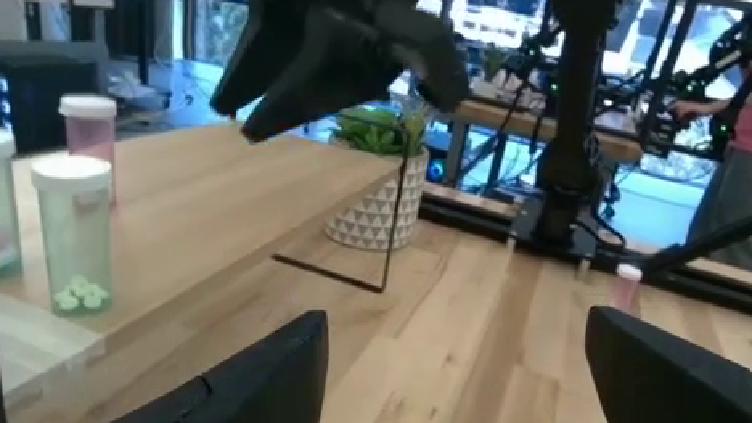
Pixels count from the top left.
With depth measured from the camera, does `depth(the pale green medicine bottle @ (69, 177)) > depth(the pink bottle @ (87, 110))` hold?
no

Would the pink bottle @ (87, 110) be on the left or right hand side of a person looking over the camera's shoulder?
left

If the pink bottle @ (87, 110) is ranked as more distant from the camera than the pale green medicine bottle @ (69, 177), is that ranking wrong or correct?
correct

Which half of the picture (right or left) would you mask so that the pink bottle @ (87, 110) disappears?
left

